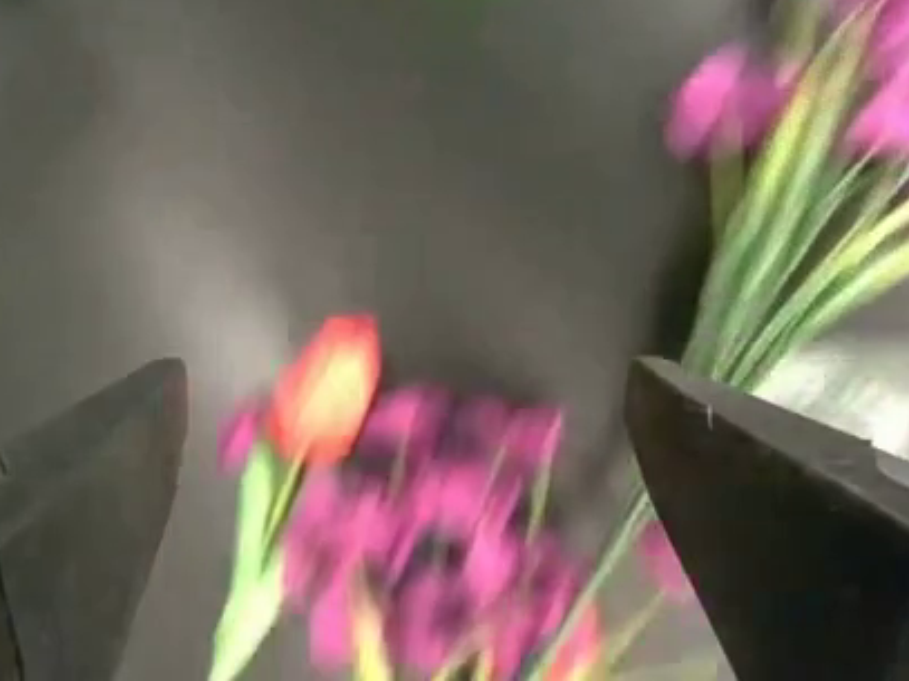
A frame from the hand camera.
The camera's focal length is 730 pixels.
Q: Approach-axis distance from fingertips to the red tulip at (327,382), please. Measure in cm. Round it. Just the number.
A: 15
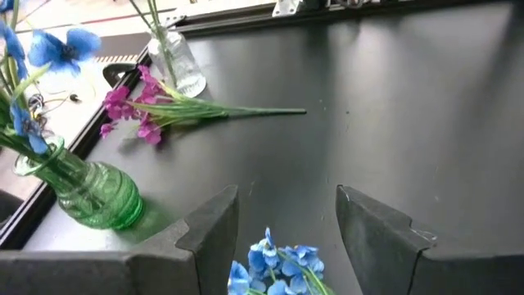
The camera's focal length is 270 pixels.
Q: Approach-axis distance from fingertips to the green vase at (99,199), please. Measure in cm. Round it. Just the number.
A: 16
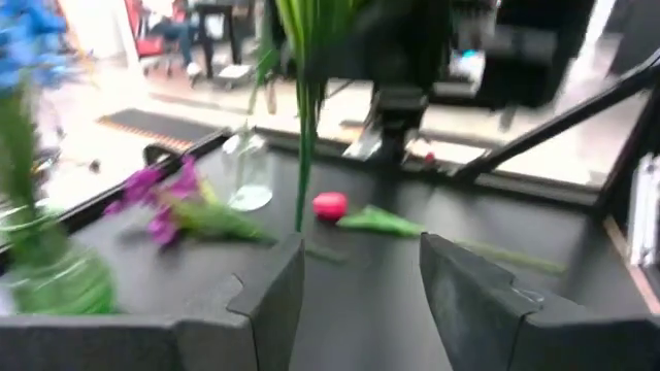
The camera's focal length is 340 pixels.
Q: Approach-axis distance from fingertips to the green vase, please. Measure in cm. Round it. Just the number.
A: 15
